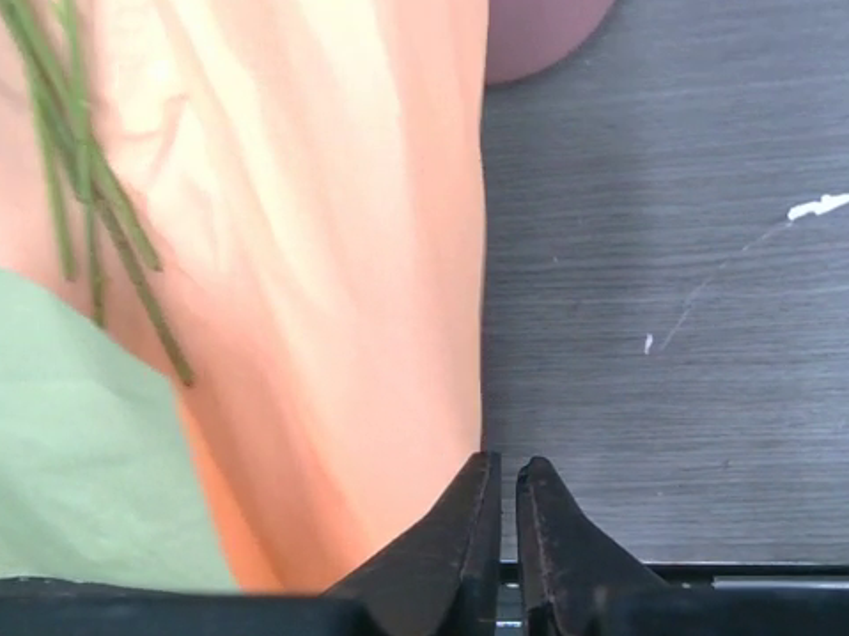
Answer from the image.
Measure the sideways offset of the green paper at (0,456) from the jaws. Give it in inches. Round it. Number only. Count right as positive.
-9
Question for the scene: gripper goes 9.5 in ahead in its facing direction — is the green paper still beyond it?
no
